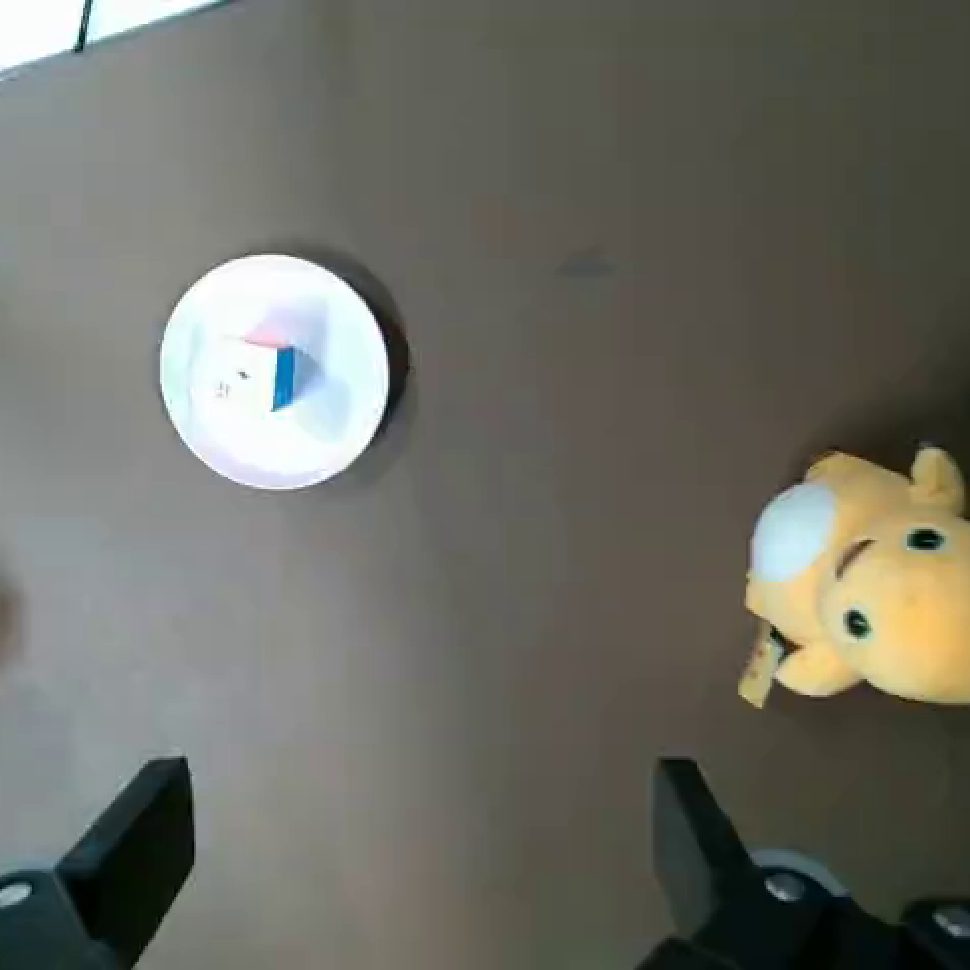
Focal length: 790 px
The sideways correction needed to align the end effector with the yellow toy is 241 millimetres to the right.
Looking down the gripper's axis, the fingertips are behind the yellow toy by 273 millimetres.
